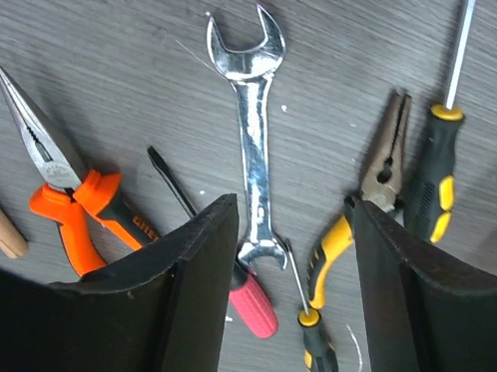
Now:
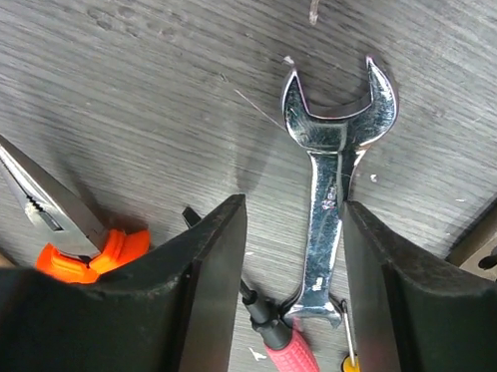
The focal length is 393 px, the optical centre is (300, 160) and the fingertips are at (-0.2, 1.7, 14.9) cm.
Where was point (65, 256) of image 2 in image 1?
[53, 190]
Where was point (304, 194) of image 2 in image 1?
[236, 128]
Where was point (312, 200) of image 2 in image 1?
[240, 129]
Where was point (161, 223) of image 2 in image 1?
[130, 166]
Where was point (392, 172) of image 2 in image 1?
[296, 102]
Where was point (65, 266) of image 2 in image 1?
[53, 198]
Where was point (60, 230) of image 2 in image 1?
[50, 161]
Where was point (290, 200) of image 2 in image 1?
[227, 135]
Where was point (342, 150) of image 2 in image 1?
[253, 78]
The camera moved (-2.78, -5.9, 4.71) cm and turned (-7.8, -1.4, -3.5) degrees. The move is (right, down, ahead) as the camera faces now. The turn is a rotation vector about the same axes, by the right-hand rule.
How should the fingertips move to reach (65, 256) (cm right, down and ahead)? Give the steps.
Same point in image 1: (53, 190)
Lens distortion: small
Without the rotation = (53, 190) rotated by (7.8, 1.4, 3.5) degrees = (66, 122)
Parallax in y = 122 - 256 = -134 px
Pixels from centre = 122 - 160 = -38 px
Depth = (focal length * move down - pixels from centre * move ahead) / parallax = (393 * (-5.9) - (-38) * 4.71) / (-134) = (-2318.7 - (-178.98)) / (-134) = -2139.72 / (-134) = 16.0 cm
Right of the camera ≈ -9.7 cm
Down from the camera ≈ 4.0 cm
From the fingertips = (right, down, depth) - fingertips = (-9.7, 4.0, 16.0) - (-0.2, 1.7, 14.9) = (-9.5, 2.3, 1.1) cm
Is that point where the fingertips would close? no
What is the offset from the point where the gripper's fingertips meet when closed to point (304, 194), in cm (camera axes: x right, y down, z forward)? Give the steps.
Same point in image 1: (236, 128)
Lens distortion: small
Without the rotation = (236, 128) rotated by (7.8, 1.4, 3.5) degrees = (248, 70)
Parallax in y = 70 - 194 = -124 px
Pixels from centre = 70 - 160 = -90 px
Depth = (focal length * move down - pixels from centre * move ahead) / parallax = (393 * (-5.9) - (-90) * 4.71) / (-124) = (-2318.7 - (-423.9)) / (-124) = -1894.8 / (-124) = 15.3 cm
Right of the camera = (x - centre x) * depth / focal length = (304 - 300) * 15.3 / 393 = 0.2 cm
Down from the camera = (y - centre y) * depth / focal length = (194 - 160) * 15.3 / 393 = 1.3 cm
From the fingertips = (right, down, depth) - fingertips = (0.2, 1.3, 15.3) - (-0.2, 1.7, 14.9) = (0.4, -0.4, 0.4) cm
Is that point where the fingertips would close? yes
